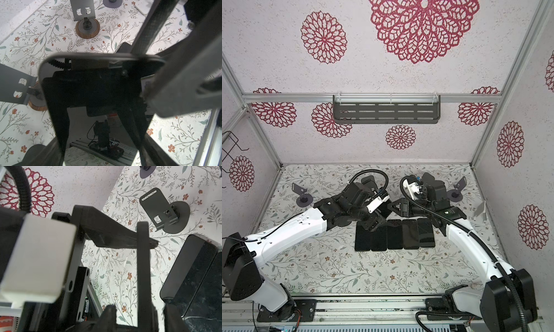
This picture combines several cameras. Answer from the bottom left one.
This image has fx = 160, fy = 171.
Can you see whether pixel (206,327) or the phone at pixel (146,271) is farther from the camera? Pixel (206,327)
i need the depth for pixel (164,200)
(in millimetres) 319 mm
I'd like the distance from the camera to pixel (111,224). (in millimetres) 151 mm
